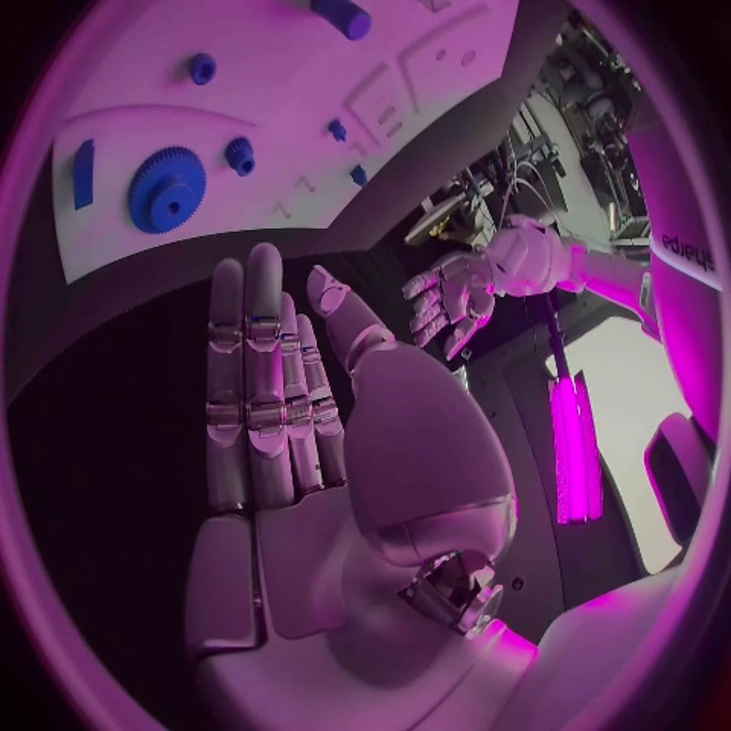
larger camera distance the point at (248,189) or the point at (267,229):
point at (267,229)
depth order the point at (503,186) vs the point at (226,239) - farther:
point at (503,186)
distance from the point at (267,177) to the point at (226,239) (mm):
87
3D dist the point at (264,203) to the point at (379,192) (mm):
279
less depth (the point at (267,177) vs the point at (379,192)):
point at (267,177)
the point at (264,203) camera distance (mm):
200
